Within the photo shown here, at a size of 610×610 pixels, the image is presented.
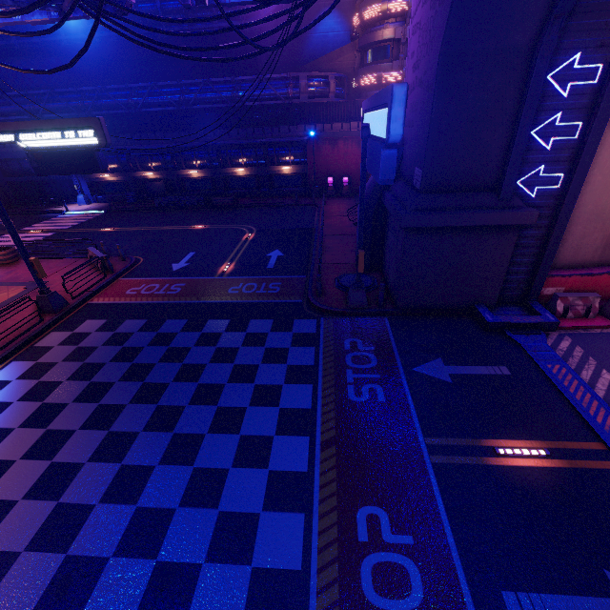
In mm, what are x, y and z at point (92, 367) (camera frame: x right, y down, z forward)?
(-7382, 2173, 10617)

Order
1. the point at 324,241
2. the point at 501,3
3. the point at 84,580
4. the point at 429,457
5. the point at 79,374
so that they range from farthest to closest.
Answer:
the point at 324,241
the point at 79,374
the point at 501,3
the point at 429,457
the point at 84,580

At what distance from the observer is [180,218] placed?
27.9m

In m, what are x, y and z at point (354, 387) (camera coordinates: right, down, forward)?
(1.49, 2.50, 9.26)

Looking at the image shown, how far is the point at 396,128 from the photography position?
5316 mm

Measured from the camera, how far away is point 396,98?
5102mm

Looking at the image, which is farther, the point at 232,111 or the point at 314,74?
the point at 232,111

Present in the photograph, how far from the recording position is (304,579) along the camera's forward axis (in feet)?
17.7

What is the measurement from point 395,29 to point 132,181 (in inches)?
1177

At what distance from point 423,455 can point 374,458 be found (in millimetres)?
1195

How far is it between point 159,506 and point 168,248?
58.5 ft

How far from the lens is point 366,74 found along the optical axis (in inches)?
1133

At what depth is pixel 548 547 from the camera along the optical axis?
5.64 m

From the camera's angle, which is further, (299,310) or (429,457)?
(299,310)

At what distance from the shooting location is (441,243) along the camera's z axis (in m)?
11.1

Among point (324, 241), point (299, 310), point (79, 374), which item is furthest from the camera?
point (324, 241)

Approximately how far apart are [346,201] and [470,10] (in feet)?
72.7

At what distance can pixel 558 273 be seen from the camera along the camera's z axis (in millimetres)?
12062

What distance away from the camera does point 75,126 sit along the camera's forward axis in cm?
991

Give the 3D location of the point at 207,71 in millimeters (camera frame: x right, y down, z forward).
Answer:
(-13483, -32294, 42094)

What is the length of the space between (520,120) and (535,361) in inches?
293

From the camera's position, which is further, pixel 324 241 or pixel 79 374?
pixel 324 241

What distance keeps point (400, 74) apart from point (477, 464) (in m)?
31.6
